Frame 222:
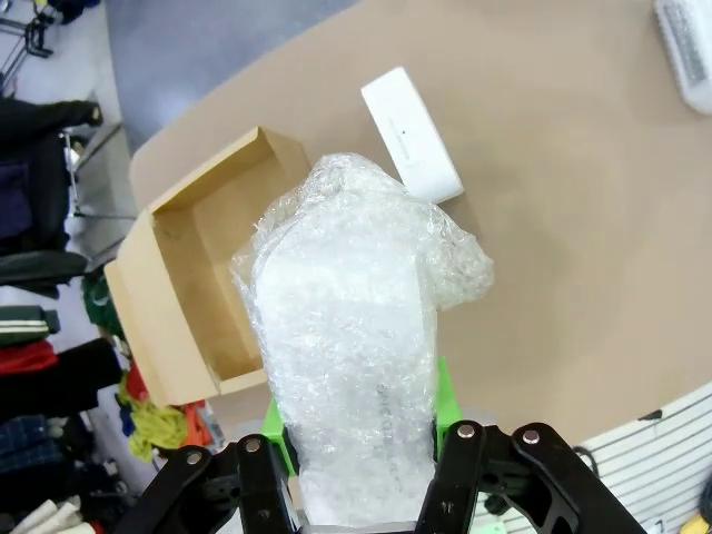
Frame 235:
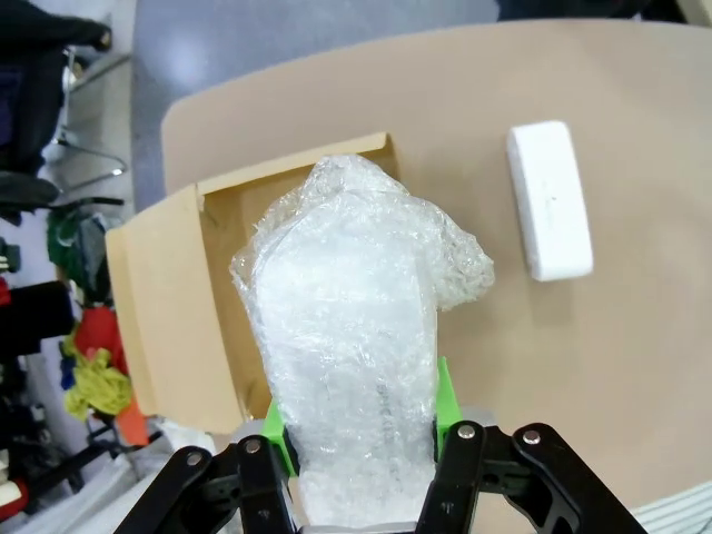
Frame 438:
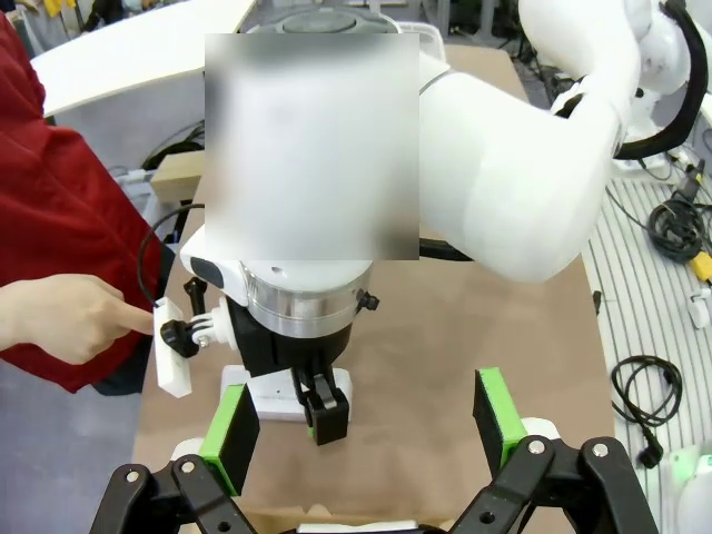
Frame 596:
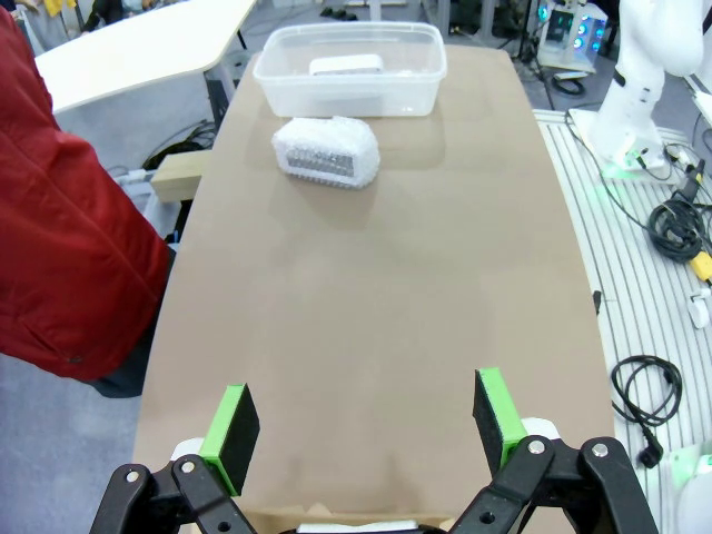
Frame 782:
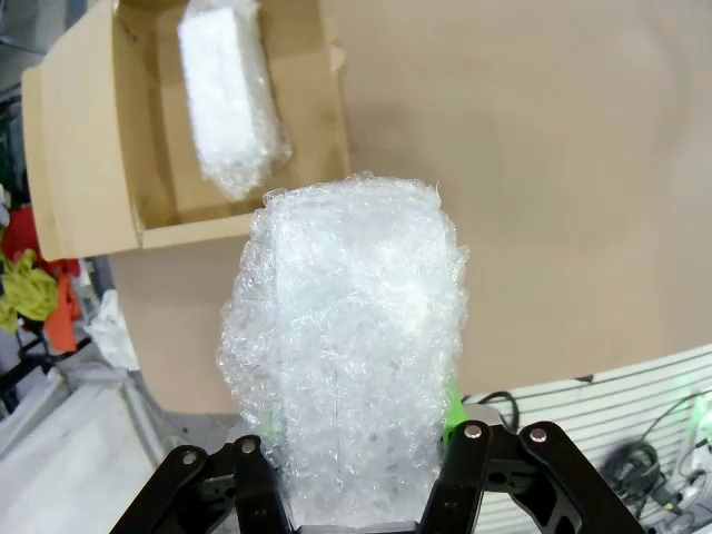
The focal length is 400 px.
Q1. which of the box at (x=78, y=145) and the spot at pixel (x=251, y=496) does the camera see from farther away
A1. The box at (x=78, y=145)

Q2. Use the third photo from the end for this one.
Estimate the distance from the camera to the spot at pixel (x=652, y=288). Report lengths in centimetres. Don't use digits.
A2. Sixty-four centimetres

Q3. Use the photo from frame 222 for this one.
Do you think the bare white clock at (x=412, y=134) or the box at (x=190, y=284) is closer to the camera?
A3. The bare white clock

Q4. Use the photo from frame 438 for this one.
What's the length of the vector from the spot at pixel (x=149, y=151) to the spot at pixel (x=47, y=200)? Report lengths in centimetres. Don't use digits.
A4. One hundred eighty-three centimetres

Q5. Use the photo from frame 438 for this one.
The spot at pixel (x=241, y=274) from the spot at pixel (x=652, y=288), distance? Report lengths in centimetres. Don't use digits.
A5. Seventy-five centimetres

